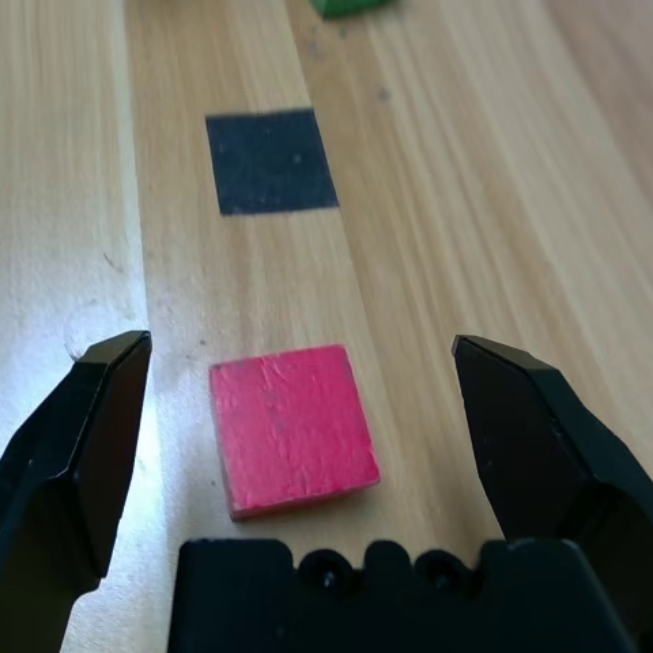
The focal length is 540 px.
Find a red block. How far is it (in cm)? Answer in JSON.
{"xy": [294, 436], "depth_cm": 14.7}
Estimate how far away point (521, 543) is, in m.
0.061
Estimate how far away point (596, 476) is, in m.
0.077
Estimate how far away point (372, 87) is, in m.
0.241
